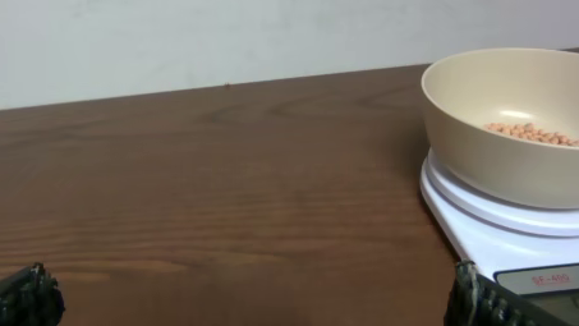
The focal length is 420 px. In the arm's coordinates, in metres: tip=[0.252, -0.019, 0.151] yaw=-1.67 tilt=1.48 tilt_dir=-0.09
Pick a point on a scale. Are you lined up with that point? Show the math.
Scale: pixel (575, 258)
Spot straight below the gripper: below the picture
Offset right in the picture: about 0.194 m
Offset up in the picture: about 0.126 m
Picture right, in the arm's axes = (cos(yaw), sin(yaw)) = (cos(-1.67), sin(-1.67)) = (-0.099, -0.995)
Picture up, in the arm's axes = (-sin(yaw), cos(yaw)) = (0.995, -0.099)
Move = offset right * picture right + offset up * picture up = 0.194 * (-0.099, -0.995) + 0.126 * (0.995, -0.099) = (0.106, -0.206) m
Goal = tip + move = (0.252, -0.019) + (0.106, -0.206) = (0.358, -0.225) m
Length of the move = sqrt(0.106^2 + (-0.206)^2) = 0.232 m
Lined up (within 0.02 m)? 0.232 >= 0.02, so no
